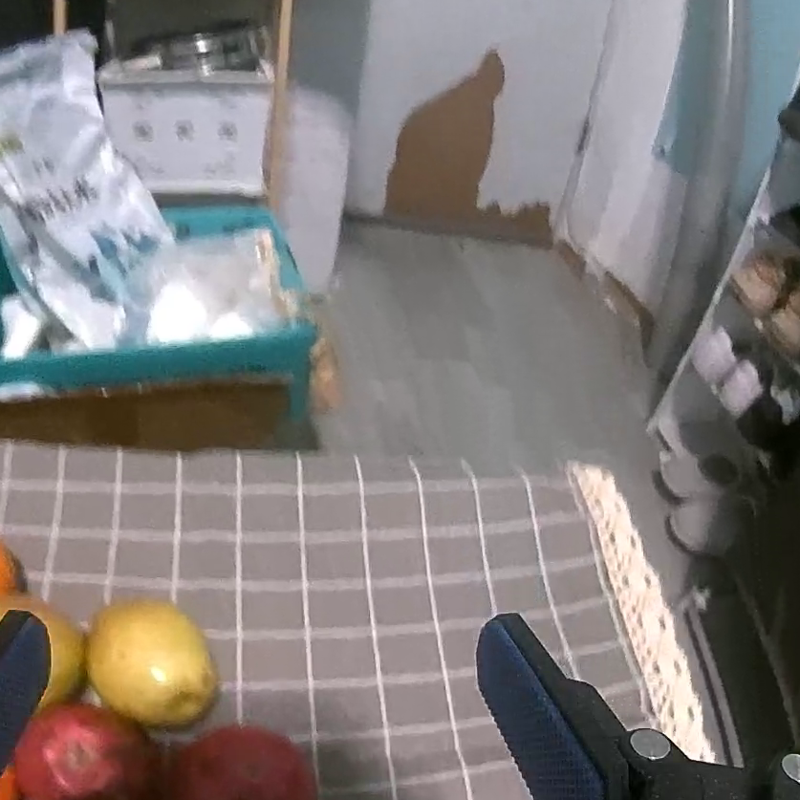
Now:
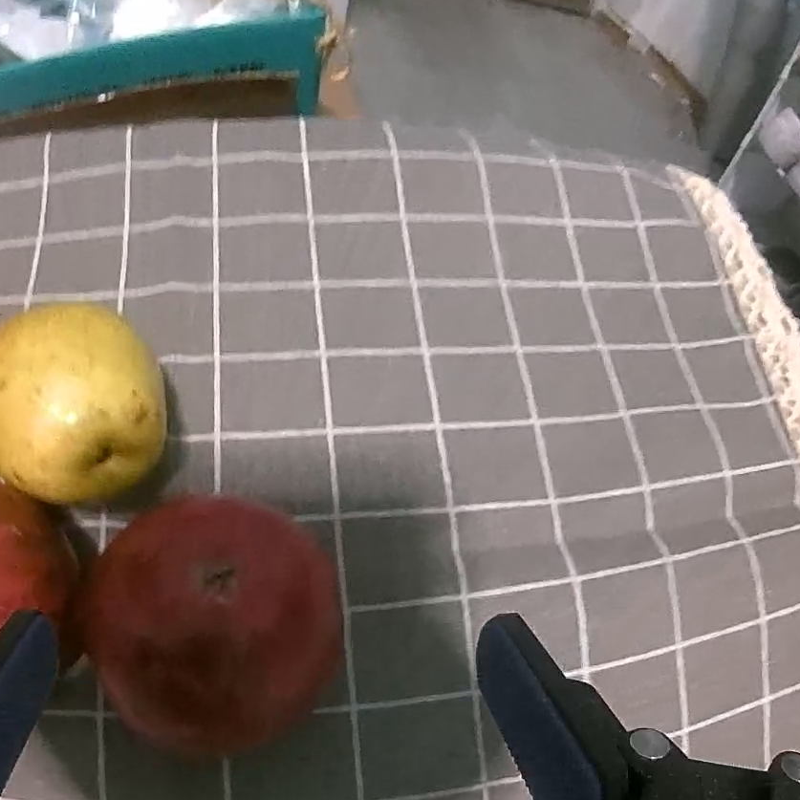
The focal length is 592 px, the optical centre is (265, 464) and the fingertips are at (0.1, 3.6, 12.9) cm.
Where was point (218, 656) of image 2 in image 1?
out of view
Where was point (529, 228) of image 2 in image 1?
[452, 540]
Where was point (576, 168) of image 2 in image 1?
[491, 488]
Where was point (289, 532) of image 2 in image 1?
[289, 745]
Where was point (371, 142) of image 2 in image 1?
[345, 475]
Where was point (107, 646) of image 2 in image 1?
out of view
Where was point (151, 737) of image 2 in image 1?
out of view
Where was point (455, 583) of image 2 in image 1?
[387, 776]
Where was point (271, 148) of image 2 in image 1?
[277, 481]
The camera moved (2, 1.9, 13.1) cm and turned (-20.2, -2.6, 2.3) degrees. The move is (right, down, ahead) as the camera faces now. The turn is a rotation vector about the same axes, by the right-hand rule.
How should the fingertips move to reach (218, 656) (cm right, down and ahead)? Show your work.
Same point in image 1: out of view, so can't triangulate
Depth by eye ≈ 12.7 cm
Right of the camera ≈ -1.1 cm
Down from the camera ≈ 4.3 cm
From the fingertips = (right, down, depth) − fingertips = (-1.1, 4.3, 12.7) − (0.1, 3.6, 12.9) = (-1.2, 0.7, -0.2) cm
Between the fingers? yes
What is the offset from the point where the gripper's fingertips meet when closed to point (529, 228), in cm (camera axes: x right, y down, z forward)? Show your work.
Same point in image 1: (452, 540)
Lens distortion: too large to triangulate
Depth by eye ≈ 23.3 cm
Right of the camera ≈ 12.0 cm
Down from the camera ≈ -10.6 cm
From the fingertips = (right, down, depth) − fingertips = (12.0, -10.6, 23.3) − (0.1, 3.6, 12.9) = (11.9, -14.2, 10.4) cm
Between the fingers? no
